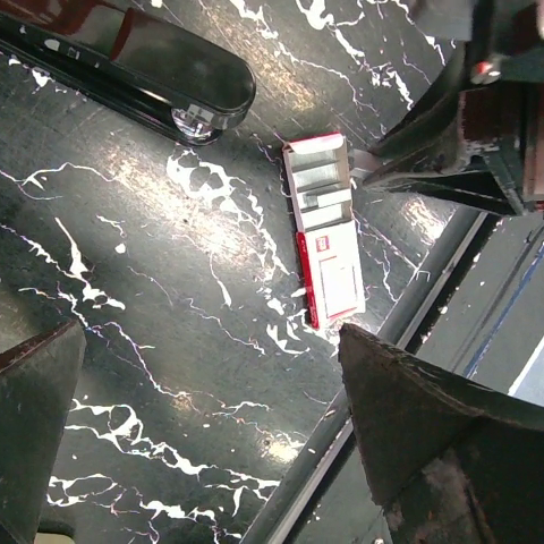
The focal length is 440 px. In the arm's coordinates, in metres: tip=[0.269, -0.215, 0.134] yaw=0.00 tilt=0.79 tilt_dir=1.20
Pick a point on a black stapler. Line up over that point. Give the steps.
Black stapler: pixel (139, 65)
Going straight down, the gripper lands at: (139, 279)
Offset right in the picture ≈ -0.011 m
Offset up in the picture ≈ 0.102 m
Picture right, in the arm's axes = (cos(yaw), sin(yaw)) = (cos(0.00), sin(0.00)) = (1.000, 0.000)
Picture up, in the arm's axes = (-sin(yaw), cos(yaw)) = (0.000, 1.000)
Move = offset right * picture right + offset up * picture up = -0.011 * (1.000, 0.000) + 0.102 * (0.000, 1.000) = (-0.011, 0.102) m
Target = tip + move = (0.269, -0.215) + (-0.011, 0.102) = (0.258, -0.113) m
Distance to move = sqrt((-0.011)^2 + 0.102^2) = 0.103 m
Lined up before the move (within 0.02 m)? 0.103 >= 0.02, so no
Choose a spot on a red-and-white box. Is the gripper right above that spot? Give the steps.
Red-and-white box: pixel (316, 161)
Going straight down, the gripper lands at: (139, 279)
Offset right in the picture ≈ 0.110 m
Offset up in the picture ≈ 0.074 m
Picture right, in the arm's axes = (cos(yaw), sin(yaw)) = (cos(0.00), sin(0.00)) = (1.000, 0.000)
Picture up, in the arm's axes = (-sin(yaw), cos(yaw)) = (0.000, 1.000)
Move = offset right * picture right + offset up * picture up = 0.110 * (1.000, 0.000) + 0.074 * (0.000, 1.000) = (0.110, 0.074) m
Target = tip + move = (0.269, -0.215) + (0.110, 0.074) = (0.379, -0.141) m
Distance to move = sqrt(0.110^2 + 0.074^2) = 0.133 m
Lined up (within 0.02 m)? 0.133 >= 0.02, so no
